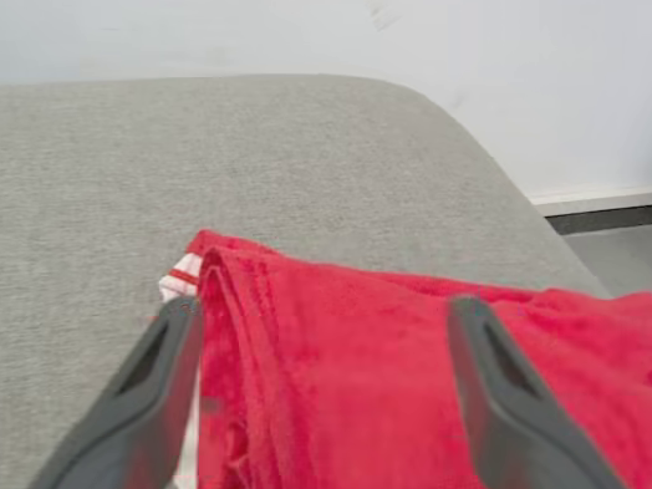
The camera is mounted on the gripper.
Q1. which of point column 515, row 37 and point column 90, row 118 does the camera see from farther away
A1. point column 515, row 37

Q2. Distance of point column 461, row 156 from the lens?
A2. 38.7 cm

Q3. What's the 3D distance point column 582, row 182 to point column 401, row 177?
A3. 60.0 cm

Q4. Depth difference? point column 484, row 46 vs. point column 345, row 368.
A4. 48.3 cm

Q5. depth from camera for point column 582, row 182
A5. 85.3 cm

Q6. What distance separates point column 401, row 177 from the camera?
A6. 34.3 cm

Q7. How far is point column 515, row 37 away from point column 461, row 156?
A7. 35.5 cm

